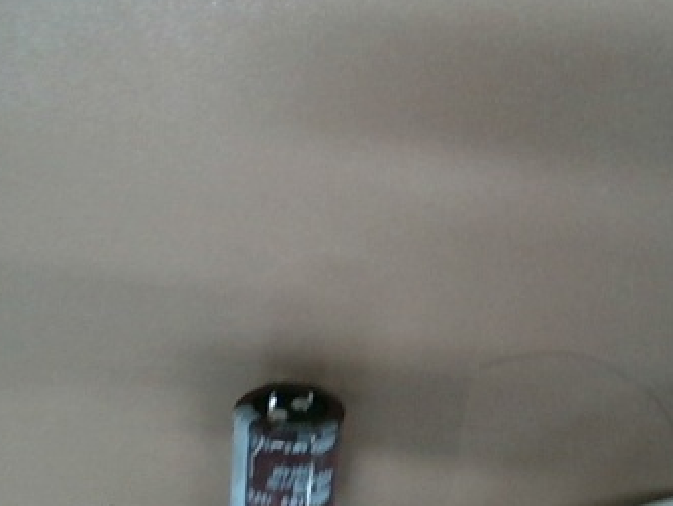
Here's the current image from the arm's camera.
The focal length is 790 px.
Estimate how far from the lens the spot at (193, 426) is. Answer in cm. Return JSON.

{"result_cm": 23.9}

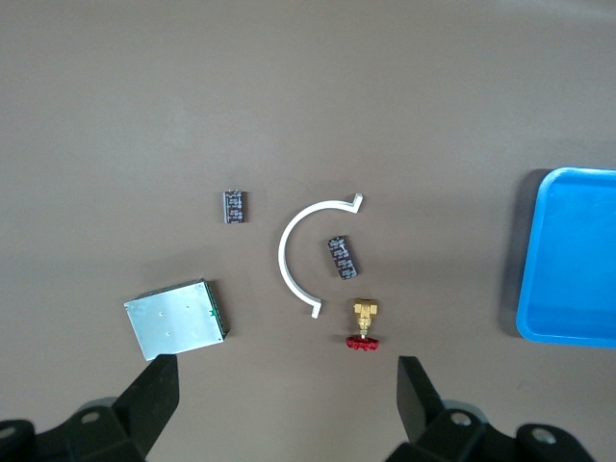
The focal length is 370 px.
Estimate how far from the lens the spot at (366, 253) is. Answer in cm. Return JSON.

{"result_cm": 57.7}

